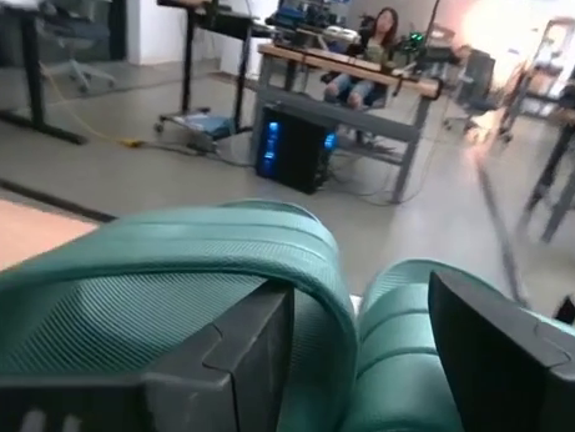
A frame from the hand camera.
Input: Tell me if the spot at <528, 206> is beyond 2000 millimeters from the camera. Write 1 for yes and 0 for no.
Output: 1
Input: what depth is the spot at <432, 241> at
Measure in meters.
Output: 2.438 meters
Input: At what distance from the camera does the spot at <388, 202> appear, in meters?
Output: 2.814 meters
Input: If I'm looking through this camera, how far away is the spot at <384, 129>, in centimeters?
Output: 275.1 centimeters
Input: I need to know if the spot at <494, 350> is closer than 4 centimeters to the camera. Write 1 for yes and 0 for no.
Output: 0
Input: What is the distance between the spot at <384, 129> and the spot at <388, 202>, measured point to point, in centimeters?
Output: 51.5 centimeters
